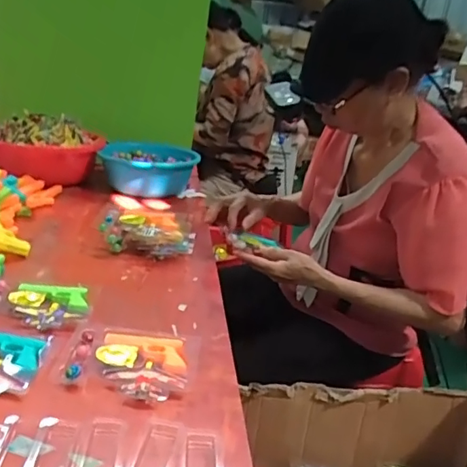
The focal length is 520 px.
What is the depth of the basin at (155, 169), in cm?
147.8
